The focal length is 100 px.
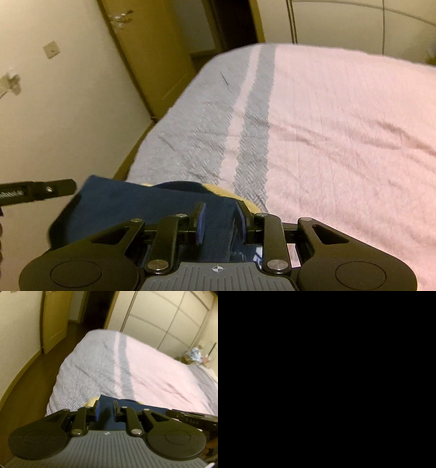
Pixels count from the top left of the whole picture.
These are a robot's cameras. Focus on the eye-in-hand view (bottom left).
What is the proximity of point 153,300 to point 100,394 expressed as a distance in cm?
183.3

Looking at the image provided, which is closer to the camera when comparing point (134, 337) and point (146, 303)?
point (146, 303)

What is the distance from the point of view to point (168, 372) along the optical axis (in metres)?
0.763

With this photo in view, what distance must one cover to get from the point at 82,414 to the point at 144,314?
74.75 inches

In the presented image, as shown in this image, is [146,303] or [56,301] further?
[146,303]

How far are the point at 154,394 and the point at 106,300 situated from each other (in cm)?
254.3

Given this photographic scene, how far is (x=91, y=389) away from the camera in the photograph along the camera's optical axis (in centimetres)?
41.9

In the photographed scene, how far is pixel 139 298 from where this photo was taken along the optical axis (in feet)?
4.077

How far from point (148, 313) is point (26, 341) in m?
1.879

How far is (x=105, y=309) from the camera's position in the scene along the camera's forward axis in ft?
7.199

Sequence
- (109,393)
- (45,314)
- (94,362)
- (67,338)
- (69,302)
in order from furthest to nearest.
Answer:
(67,338) → (69,302) → (45,314) → (94,362) → (109,393)

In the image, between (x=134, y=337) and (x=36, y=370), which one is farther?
(x=134, y=337)

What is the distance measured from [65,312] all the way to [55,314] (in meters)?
0.306

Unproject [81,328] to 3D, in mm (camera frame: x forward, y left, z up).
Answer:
(2152, 646, 1223)

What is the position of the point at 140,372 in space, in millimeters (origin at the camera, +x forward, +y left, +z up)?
(613, -201, 44)

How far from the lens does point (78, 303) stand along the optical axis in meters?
1.963

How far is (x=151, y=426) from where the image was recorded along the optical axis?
0.068 m

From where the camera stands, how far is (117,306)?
4.492 ft

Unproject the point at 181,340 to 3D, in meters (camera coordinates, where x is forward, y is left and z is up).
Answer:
(1.651, -1.579, 0.848)

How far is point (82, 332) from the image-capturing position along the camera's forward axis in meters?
2.000

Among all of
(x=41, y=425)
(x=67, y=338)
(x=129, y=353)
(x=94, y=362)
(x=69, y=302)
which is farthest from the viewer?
(x=67, y=338)

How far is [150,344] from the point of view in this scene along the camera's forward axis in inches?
70.84

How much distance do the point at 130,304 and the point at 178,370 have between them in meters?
1.284
